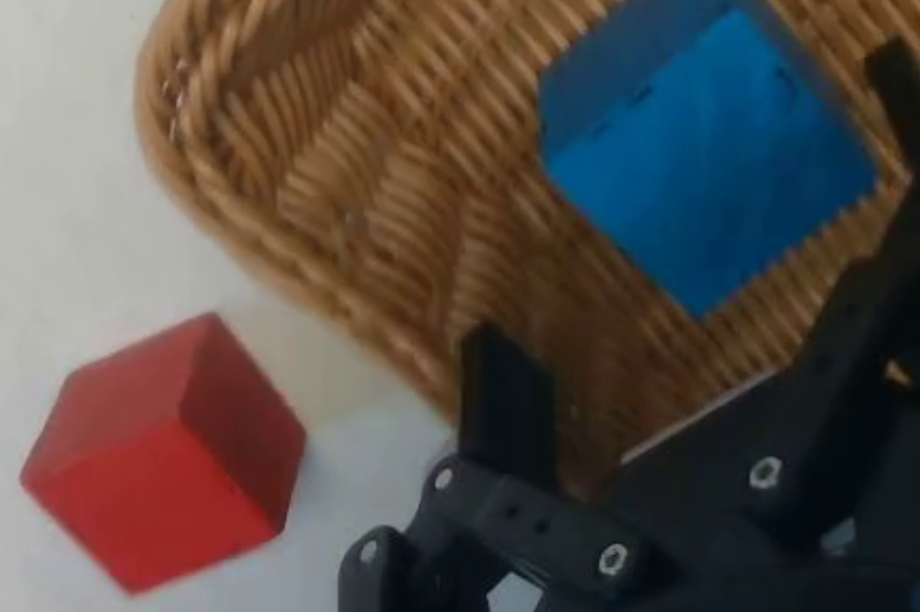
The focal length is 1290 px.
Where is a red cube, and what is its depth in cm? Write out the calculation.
Location: (164, 451)
Edges: (72, 534), (268, 381)
Size in the image = √((268 − 72)² + (534 − 381)²) = 249 px
Actual size ≈ 6.6 cm
Depth = focal length × actual size ÷ size in the image = 1290 × 6.6 ÷ 249 = 34.2 cm
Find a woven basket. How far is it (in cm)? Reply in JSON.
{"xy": [343, 181], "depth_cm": 29.3}
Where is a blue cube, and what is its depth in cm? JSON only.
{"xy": [710, 130], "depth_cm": 25.2}
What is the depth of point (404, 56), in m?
0.30
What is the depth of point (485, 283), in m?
0.31
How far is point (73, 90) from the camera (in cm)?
31.9
